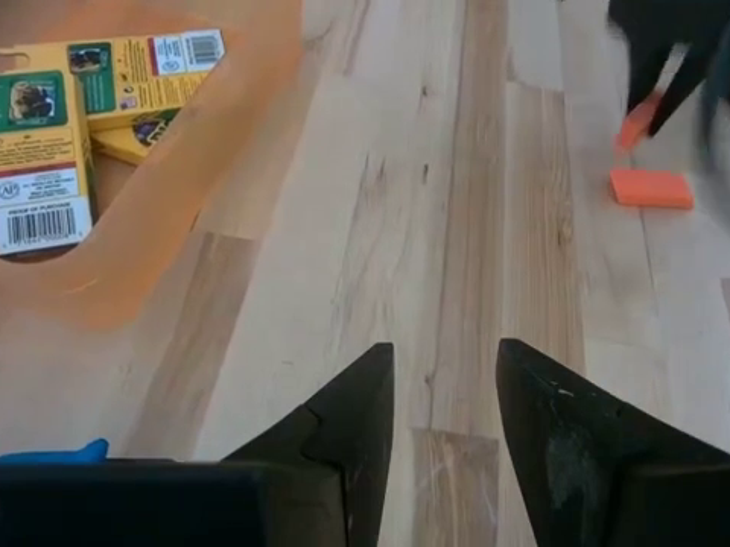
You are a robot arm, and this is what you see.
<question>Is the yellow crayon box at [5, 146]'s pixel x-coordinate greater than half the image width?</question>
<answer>no</answer>
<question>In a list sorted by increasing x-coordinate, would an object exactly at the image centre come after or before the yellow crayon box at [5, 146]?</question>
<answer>after</answer>
